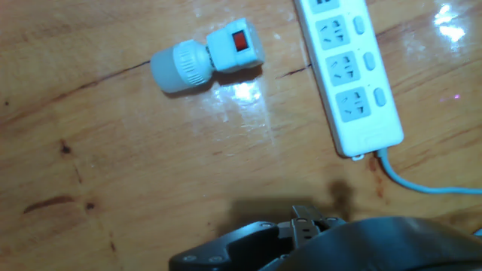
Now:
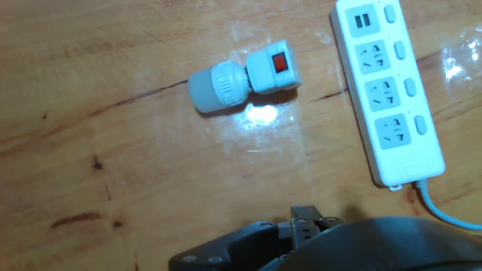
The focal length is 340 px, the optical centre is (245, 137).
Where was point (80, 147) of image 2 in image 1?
[46, 132]
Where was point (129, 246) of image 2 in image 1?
[104, 227]
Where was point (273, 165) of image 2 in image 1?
[240, 142]
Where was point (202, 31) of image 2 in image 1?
[163, 9]
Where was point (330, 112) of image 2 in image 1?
[295, 88]
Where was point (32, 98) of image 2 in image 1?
out of view
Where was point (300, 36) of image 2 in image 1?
[262, 12]
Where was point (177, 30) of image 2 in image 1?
[138, 9]
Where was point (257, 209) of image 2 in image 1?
[227, 185]
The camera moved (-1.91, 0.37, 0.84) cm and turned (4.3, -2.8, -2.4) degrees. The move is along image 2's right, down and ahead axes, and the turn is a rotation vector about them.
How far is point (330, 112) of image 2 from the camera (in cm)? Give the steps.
In image 1: (295, 88)
Lens distortion: small
Without the rotation = (295, 88) rotated by (-4.3, 2.8, 2.4) degrees = (313, 116)
Shift in x = 313 - 330 = -17 px
Pixels from centre = 313 - 245 = 68 px
Depth = (focal length × move right - pixels from centre × move ahead) / shift = (340 × (-1.91) - 68 × 0.84) / (-17) = (-649.4 - 57.12) / (-17) = -706.52 / (-17) = 41.6 cm
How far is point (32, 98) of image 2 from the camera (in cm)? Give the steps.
In image 1: out of view, so can't triangulate
Estimated depth ≈ 41.4 cm
